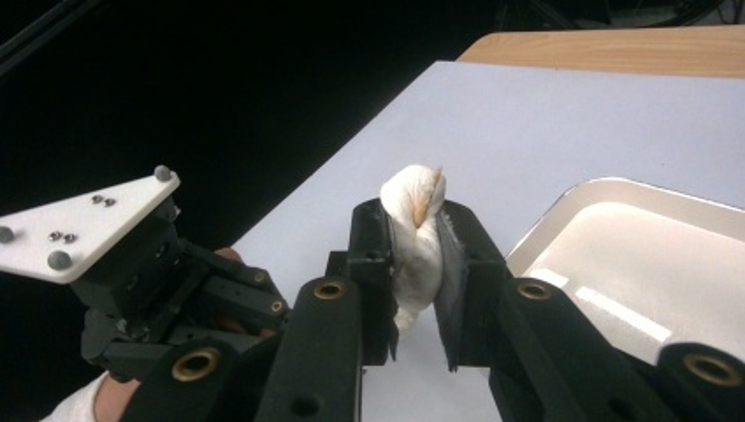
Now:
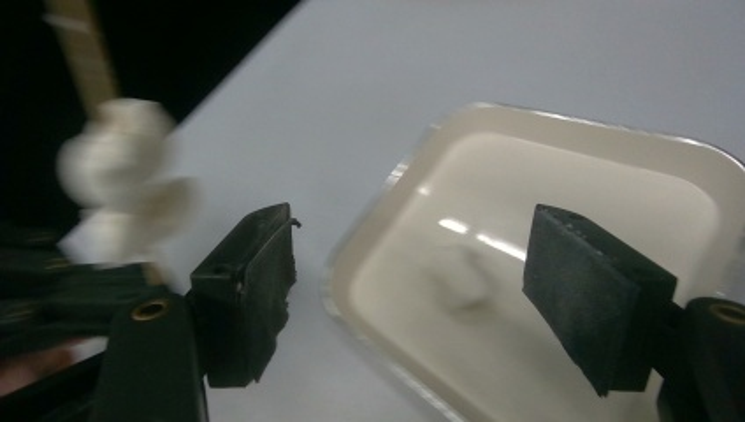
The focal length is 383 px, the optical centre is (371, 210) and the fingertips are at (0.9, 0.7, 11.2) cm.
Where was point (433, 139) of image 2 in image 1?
[564, 205]
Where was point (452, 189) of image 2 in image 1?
[579, 250]
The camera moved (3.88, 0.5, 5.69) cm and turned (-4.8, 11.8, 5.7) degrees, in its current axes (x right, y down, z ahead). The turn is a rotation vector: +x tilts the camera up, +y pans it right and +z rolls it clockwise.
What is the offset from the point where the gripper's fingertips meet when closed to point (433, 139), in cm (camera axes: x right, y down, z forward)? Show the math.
Same point in image 1: (564, 205)
Lens distortion: small
Corrected for the turn = (564, 205) rotated by (4.8, -11.8, -5.7) degrees = (471, 160)
Parallax in x = 471 - 433 = 38 px
Pixels from centre = 471 - 371 = 100 px
Depth = (focal length × move right - pixels from centre × move ahead) / parallax = (383 × 3.88 - 100 × 5.69) / 38 = (1486.04 - 569) / 38 = 917.04 / 38 = 24.1 cm
Right of the camera = (x - centre x) × depth / focal length = (433 - 371) × 24.1 / 383 = 3.9 cm
Down from the camera = (y - centre y) × depth / focal length = (139 - 210) × 24.1 / 383 = -4.5 cm
Offset = (right, down, depth) - fingertips = (3.9, -4.5, 24.1) - (0.9, 0.7, 11.2) = (3.0, -5.2, 12.9) cm
Between the fingers? no
